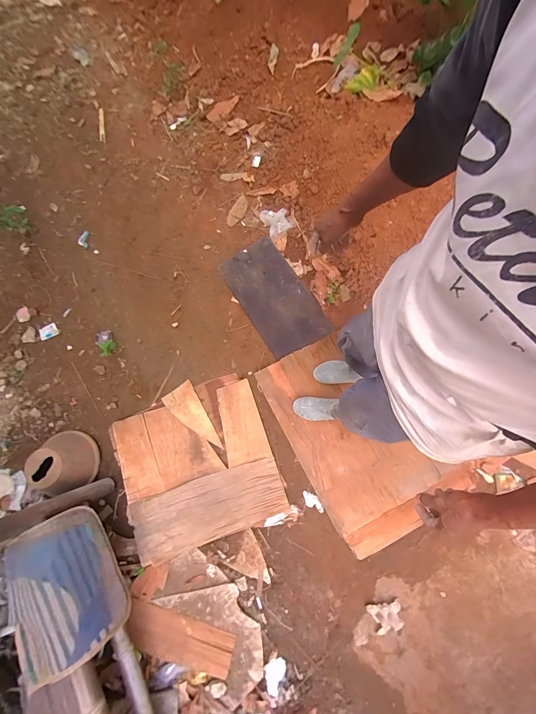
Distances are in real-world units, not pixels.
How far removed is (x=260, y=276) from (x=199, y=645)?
1481 millimetres

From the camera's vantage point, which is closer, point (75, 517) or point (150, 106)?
point (75, 517)

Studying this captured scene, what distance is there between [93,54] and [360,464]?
261.3 centimetres

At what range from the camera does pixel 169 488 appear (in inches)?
49.16

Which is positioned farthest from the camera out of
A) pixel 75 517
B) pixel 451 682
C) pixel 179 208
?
pixel 179 208

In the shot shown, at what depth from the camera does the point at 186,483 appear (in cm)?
126.1

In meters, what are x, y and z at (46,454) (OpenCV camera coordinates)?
(-0.852, 0.375, 1.170)

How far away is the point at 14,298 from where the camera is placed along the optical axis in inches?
56.23

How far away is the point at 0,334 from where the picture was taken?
1389 millimetres

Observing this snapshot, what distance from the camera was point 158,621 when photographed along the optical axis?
1.14m

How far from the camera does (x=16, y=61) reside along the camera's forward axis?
172.5cm

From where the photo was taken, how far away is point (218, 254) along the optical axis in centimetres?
147.7

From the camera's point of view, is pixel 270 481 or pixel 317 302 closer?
pixel 270 481

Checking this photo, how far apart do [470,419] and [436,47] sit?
1647 millimetres

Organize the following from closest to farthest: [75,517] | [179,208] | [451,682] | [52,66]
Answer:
[75,517], [451,682], [179,208], [52,66]

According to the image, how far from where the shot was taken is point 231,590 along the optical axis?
1174 mm

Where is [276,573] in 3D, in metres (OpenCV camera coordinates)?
(0.033, 0.849, 1.194)

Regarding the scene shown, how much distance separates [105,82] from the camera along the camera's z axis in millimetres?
1696

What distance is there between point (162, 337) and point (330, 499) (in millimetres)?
1020

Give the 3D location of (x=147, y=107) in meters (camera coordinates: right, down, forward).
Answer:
(-0.633, -1.312, 1.602)

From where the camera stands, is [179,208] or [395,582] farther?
[179,208]

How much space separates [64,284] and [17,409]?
59.8 centimetres

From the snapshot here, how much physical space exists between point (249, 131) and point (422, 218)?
954 millimetres
